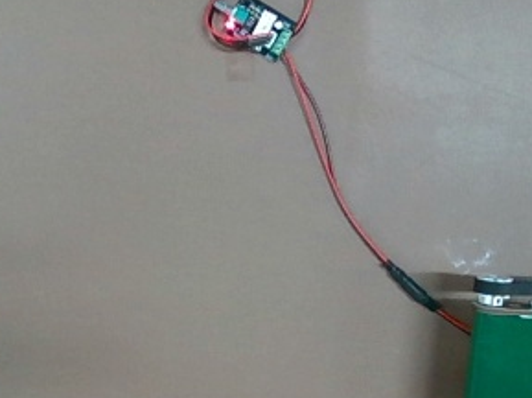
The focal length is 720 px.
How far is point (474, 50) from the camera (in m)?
0.570
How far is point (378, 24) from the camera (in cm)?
56.5
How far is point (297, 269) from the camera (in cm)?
59.3
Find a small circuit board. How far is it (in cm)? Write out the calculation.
Location: (264, 24)
Endpoints: (229, 10), (288, 44)
Size in pixels = √((288 − 229)² + (44 − 10)²) = 68 px
Real size ≈ 5.3 cm
Distance from the camera = focal length × real size ÷ size in pixels = 720 × 5.3 ÷ 68 = 56.1 cm
